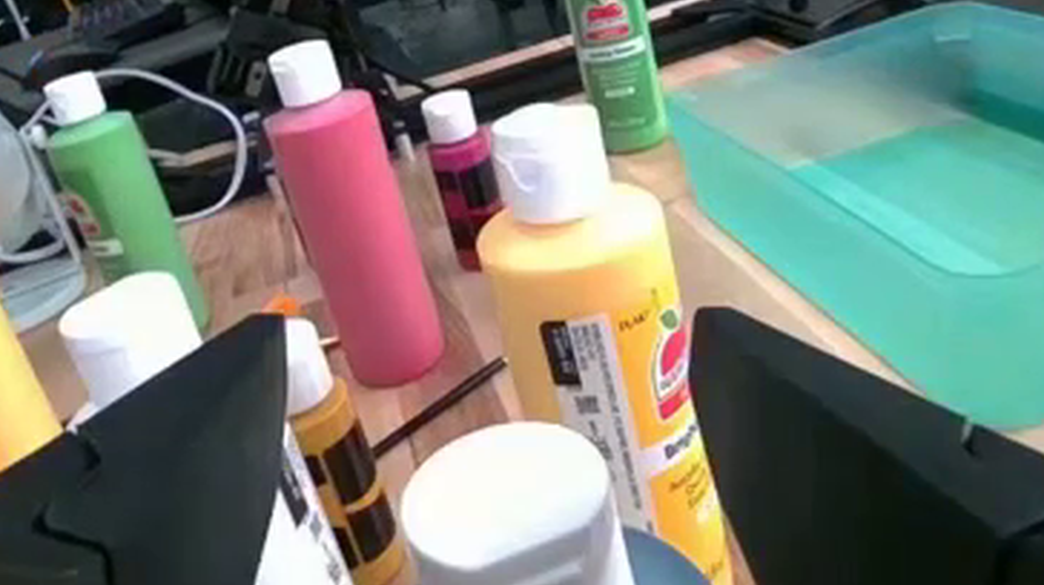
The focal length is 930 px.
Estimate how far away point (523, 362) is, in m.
0.244
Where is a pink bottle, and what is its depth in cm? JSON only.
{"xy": [337, 179], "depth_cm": 40.4}
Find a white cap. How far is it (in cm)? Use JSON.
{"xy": [509, 523], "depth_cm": 12.5}
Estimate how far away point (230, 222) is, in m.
0.715
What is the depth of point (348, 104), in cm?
40.7
